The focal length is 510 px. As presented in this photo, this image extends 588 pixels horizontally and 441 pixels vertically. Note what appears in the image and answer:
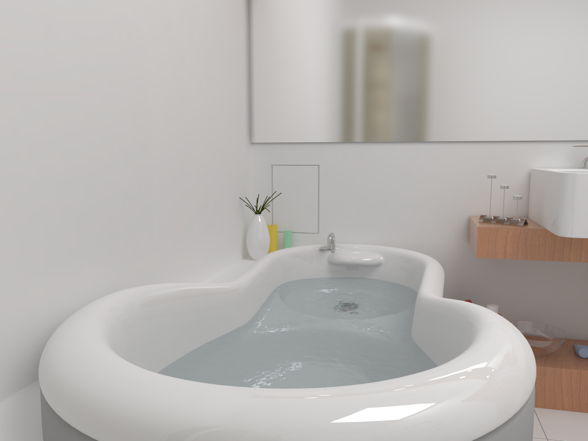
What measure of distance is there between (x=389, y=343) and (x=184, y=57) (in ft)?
3.86

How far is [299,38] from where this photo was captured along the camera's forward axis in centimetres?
238

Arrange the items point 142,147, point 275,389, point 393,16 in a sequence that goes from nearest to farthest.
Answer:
point 275,389, point 142,147, point 393,16

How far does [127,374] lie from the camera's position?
0.78m

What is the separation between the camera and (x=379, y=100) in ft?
7.64

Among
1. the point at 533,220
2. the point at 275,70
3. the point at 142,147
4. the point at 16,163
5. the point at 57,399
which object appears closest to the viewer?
the point at 57,399

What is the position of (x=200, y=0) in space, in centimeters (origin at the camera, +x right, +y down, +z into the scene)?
(-35, -82, 190)

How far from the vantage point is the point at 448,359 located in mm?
1253

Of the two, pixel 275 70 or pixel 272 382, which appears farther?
pixel 275 70

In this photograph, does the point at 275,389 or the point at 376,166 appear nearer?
the point at 275,389

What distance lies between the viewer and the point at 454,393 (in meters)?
0.74

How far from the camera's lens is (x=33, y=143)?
1098 millimetres

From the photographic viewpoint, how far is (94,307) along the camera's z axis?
1117 mm

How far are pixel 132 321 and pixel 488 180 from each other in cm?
169

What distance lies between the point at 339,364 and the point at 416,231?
117cm

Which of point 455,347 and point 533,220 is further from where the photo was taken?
point 533,220

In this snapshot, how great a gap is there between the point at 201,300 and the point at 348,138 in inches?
47.3

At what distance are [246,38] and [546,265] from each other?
67.4 inches

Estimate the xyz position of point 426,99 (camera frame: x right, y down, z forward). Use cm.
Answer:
(59, -54, 228)

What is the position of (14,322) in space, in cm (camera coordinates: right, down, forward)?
(-58, 21, 106)

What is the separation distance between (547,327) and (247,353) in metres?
1.44

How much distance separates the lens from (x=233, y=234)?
2305 millimetres

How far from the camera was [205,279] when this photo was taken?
6.62 feet
